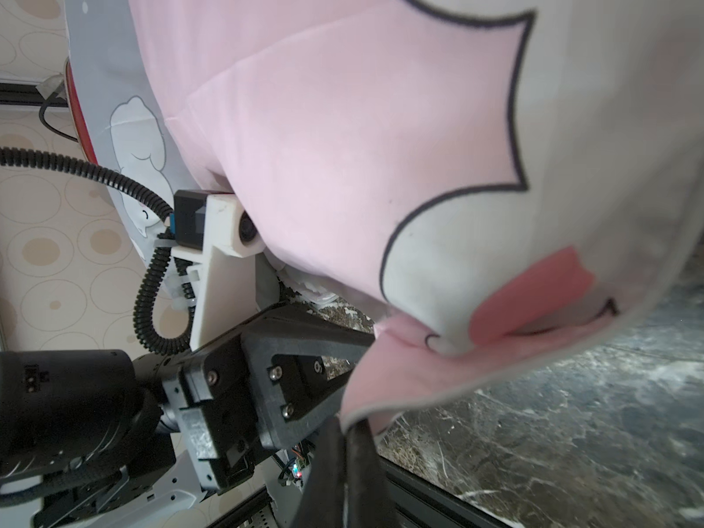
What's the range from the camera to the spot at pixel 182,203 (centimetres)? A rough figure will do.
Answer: ~16 cm
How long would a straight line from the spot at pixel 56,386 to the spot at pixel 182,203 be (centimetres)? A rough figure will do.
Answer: ~11 cm
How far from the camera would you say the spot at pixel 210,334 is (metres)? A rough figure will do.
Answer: ~0.17 m
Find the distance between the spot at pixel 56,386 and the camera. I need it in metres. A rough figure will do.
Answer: ~0.15 m
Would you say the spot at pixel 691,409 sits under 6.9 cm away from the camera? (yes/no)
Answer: no
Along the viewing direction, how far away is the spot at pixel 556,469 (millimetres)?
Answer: ~164 mm
